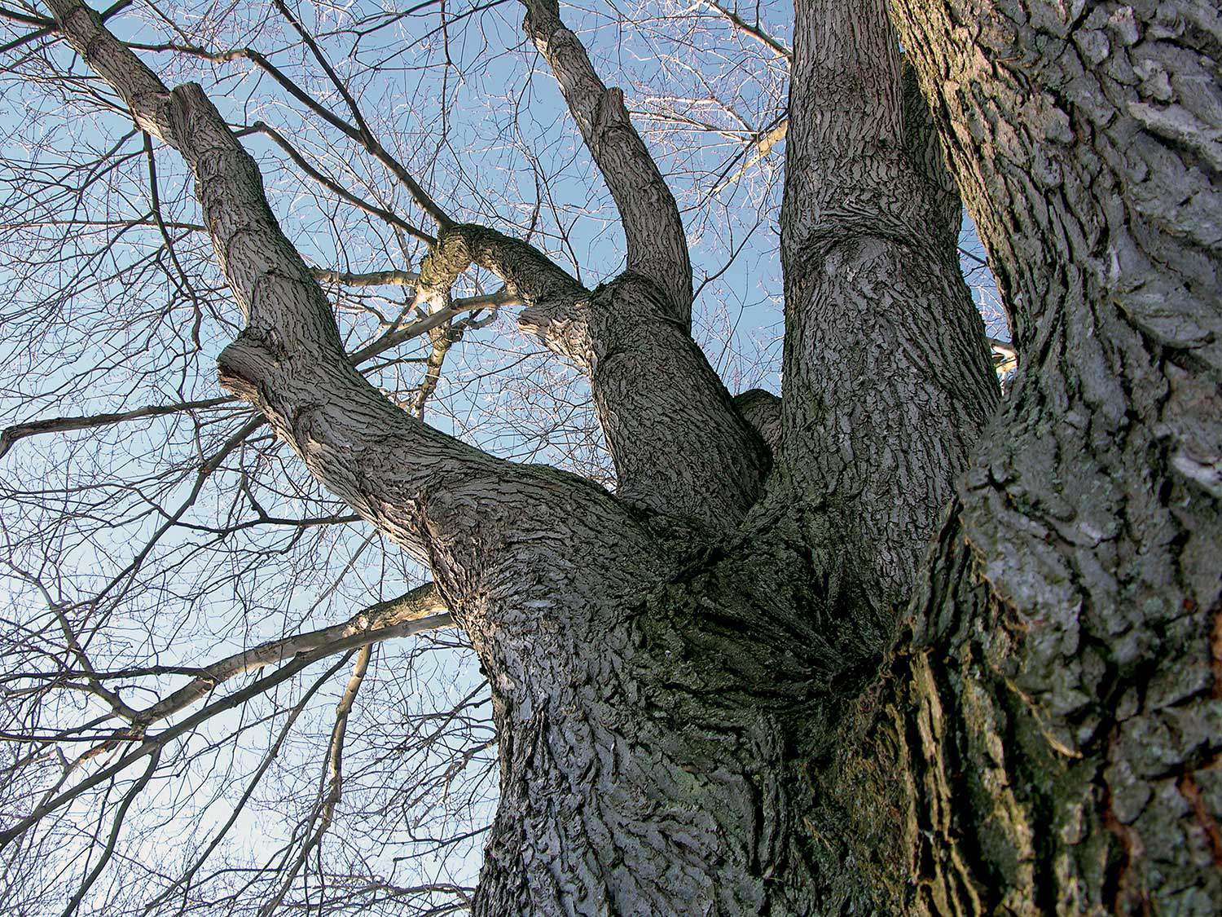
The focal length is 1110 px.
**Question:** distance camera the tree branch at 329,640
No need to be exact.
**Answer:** It's 412 cm away.

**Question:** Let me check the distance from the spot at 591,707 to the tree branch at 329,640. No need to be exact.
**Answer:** 206 cm

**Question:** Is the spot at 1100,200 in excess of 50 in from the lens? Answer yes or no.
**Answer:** Yes.

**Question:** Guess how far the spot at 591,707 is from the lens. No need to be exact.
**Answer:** Its depth is about 232 cm.

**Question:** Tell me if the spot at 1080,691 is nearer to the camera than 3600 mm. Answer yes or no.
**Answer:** Yes.

